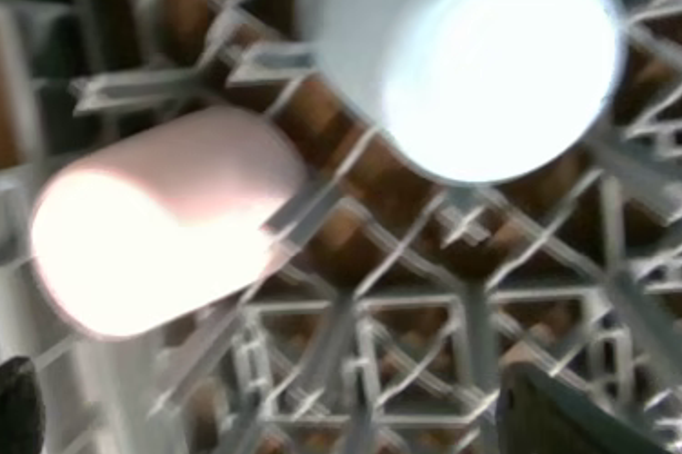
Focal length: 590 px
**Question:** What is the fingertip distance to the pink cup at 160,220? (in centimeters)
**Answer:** Around 8.5 cm

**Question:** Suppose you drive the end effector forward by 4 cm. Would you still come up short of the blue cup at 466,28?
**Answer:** Yes

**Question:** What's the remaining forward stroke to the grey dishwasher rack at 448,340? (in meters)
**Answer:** Around 0.127 m

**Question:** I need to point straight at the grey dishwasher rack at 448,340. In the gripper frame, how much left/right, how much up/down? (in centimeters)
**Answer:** Right: 7.9 cm, then down: 9.7 cm

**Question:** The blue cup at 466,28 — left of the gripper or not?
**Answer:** No

